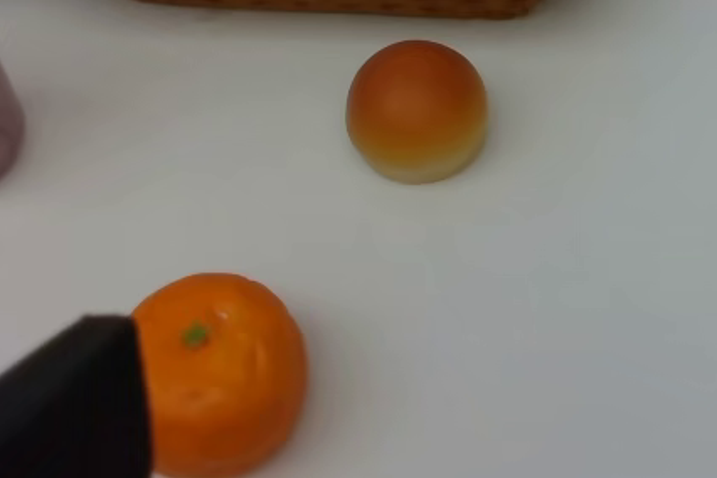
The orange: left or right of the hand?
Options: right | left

left

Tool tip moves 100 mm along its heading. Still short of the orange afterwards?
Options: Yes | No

Yes

